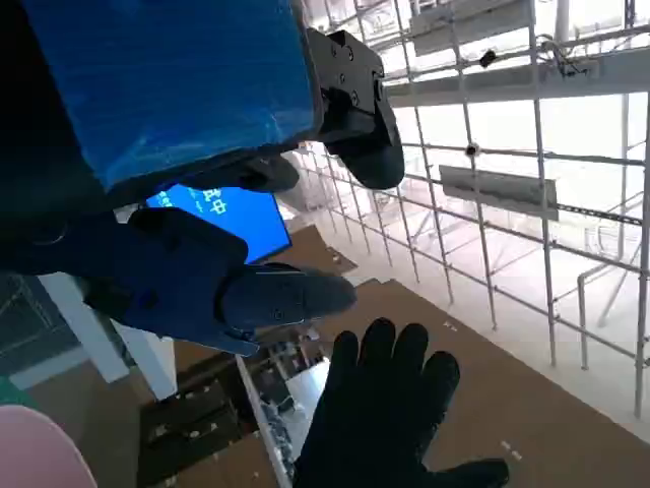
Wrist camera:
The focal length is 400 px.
Point column 591, row 90 lies at roughly 2.0 meters from the camera.
In this photo, of point column 291, row 363 and point column 46, row 311, the more distant one is point column 291, row 363.
From the viewpoint, point column 317, row 350 is farther than point column 81, row 358 by approximately 2.0 meters.
As far as I can tell, point column 262, row 255 is 1.3 meters from the camera.
